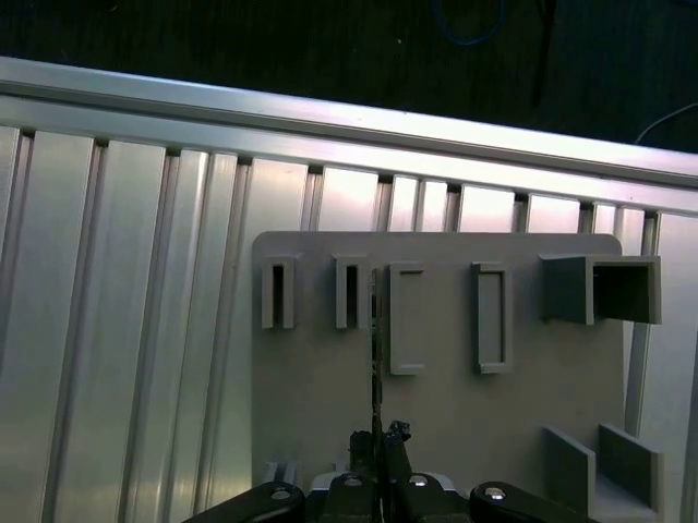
Query: Can you estimate how far the spot at pixel x=423, y=324 is from the plate at x=458, y=414? Tell me briefly.
Result: roughly 5 centimeters
Query: At what distance from the camera does the spot at pixel x=630, y=180 appear? Tell me briefly.
Result: Somewhere near 25 centimeters.
Query: Looking at this photo, what's the depth of the plate at x=458, y=414? Tell me briefly.
Result: It's about 24 centimeters away.
Query: What's the distance from my viewpoint to the spot at pixel x=164, y=257? Tell me briefly.
Result: That's 24 centimeters.
Query: What is the depth value of the spot at pixel x=48, y=329? Tell me briefly.
Result: Maybe 23 centimeters.
